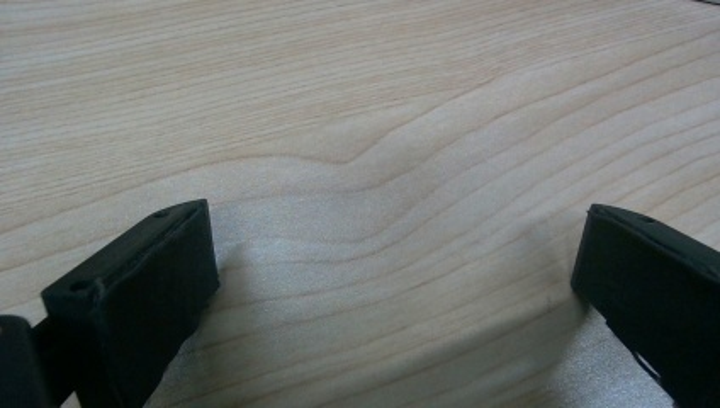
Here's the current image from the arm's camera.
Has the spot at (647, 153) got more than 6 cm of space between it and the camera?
Yes.
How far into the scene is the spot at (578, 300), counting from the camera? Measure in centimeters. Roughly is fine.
9
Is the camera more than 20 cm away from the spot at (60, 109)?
No.
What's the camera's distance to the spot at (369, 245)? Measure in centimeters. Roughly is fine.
10
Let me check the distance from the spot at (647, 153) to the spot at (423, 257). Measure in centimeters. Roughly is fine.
8
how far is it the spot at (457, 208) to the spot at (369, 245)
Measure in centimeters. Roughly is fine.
3
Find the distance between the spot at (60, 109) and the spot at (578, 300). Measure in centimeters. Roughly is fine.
16
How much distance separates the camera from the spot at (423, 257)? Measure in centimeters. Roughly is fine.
10
